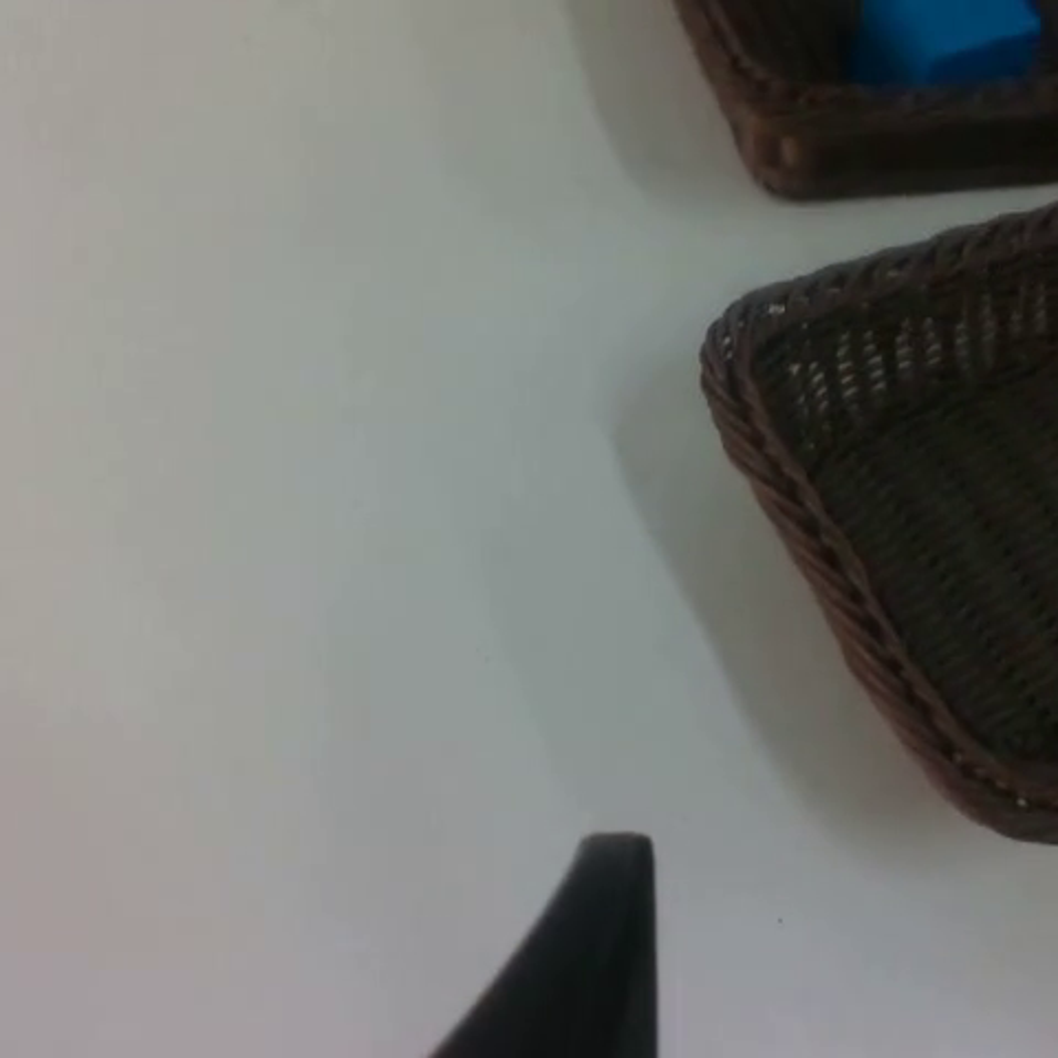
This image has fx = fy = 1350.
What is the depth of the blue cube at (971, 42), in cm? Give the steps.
Real size: about 7.1 cm
Opposite edges: (854, 42), (1039, 42)
Apparent size = 1039 - 854 = 185 px
Depth = focal length * real size / apparent size = 1350 * 7.1 / 185 = 51.8 cm
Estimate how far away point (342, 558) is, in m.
0.429
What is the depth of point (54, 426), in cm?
43.8
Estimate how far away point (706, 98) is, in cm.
56.0
